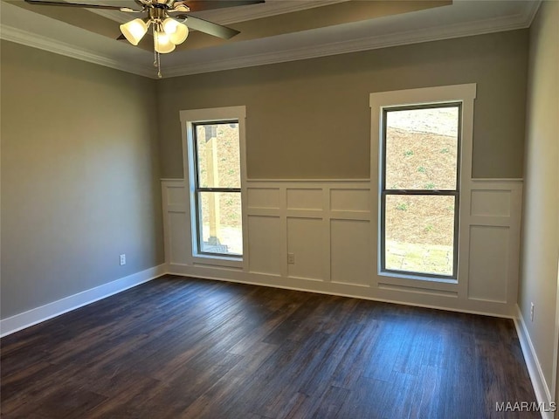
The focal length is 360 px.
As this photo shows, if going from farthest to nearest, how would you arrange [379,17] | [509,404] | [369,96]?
[369,96] → [379,17] → [509,404]

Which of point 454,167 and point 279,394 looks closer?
point 279,394

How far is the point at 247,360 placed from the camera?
2.68 meters

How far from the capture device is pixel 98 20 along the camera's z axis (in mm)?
3336

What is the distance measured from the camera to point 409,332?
10.1 feet

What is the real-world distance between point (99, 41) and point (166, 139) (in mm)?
1428

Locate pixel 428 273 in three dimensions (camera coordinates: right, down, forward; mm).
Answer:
(1505, 649, 3676)

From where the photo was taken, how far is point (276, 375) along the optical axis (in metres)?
2.48

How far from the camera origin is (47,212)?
11.4 ft

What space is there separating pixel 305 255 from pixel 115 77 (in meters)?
2.96

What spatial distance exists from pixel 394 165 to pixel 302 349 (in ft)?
6.66

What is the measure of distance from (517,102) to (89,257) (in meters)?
4.41

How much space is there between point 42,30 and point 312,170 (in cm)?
281

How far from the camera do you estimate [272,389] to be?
233cm

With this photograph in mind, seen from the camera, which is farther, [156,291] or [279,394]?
[156,291]

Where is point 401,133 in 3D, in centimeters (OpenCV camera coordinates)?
(122, -77, 364)

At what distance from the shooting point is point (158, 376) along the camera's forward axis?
8.23 ft

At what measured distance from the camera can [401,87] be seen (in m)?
3.52

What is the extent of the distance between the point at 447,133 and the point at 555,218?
5.37 feet

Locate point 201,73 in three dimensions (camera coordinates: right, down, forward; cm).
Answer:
(-95, -165, 442)

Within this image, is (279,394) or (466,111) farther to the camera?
(466,111)

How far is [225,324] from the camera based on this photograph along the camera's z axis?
3303 mm

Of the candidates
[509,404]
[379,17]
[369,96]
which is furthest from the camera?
[369,96]
